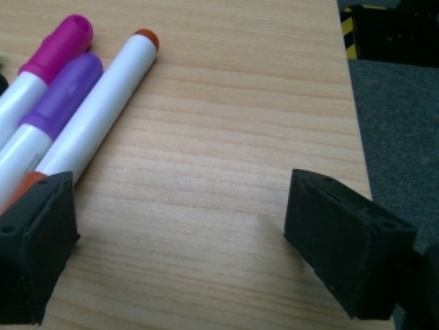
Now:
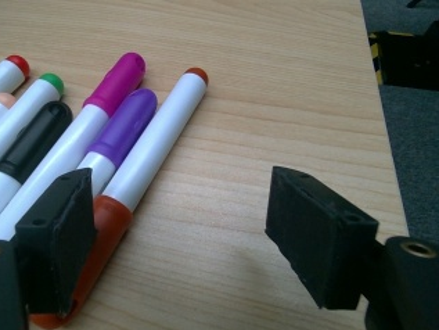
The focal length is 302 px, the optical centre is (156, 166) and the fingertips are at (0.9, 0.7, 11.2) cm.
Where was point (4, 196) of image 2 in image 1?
out of view
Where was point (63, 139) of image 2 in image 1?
out of view
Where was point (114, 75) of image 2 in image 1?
[54, 40]
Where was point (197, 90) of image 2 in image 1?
[146, 55]
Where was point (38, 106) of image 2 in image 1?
out of view
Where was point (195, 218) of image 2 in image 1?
[148, 195]
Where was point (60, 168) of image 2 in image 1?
out of view
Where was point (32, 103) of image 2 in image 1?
out of view
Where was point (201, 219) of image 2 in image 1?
[154, 195]
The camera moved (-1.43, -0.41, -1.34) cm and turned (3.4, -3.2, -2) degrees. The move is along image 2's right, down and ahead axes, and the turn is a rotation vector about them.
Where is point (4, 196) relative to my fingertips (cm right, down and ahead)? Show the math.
Match in image 1: out of view, so can't triangulate
Estimated depth: about 12.1 cm
Right of the camera = (x - centre x) * depth / focal length = (4 - 156) * 12.1 / 302 = -6.1 cm
Down from the camera = (y - centre y) * depth / focal length = (196 - 166) * 12.1 / 302 = 1.2 cm
From the fingertips = (right, down, depth) - fingertips = (-6.1, 1.2, 12.1) - (0.9, 0.7, 11.2) = (-7.0, 0.5, 0.9) cm
Between the fingers? no
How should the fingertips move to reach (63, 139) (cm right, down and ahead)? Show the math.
Match in image 1: out of view, so can't triangulate
Estimated depth: about 13.3 cm
Right of the camera = (x - centre x) * depth / focal length = (63 - 156) * 13.3 / 302 = -4.1 cm
Down from the camera = (y - centre y) * depth / focal length = (139 - 166) * 13.3 / 302 = -1.2 cm
From the fingertips = (right, down, depth) - fingertips = (-4.1, -1.2, 13.3) - (0.9, 0.7, 11.2) = (-5.0, -1.9, 2.1) cm
Between the fingers? no
